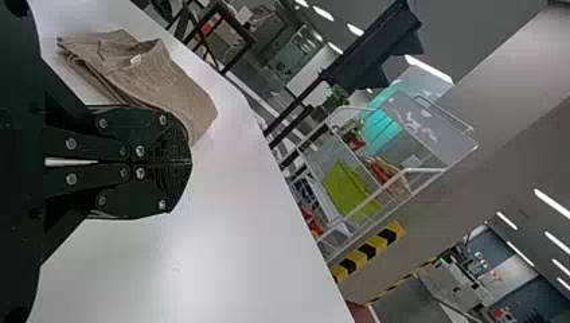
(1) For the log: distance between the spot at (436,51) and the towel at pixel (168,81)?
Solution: 488 centimetres
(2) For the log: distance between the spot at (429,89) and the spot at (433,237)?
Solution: 127 centimetres
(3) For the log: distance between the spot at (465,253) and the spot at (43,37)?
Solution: 975 centimetres
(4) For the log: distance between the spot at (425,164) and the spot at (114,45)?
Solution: 219 centimetres
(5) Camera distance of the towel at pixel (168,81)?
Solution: 48 centimetres
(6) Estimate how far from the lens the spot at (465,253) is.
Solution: 811 centimetres
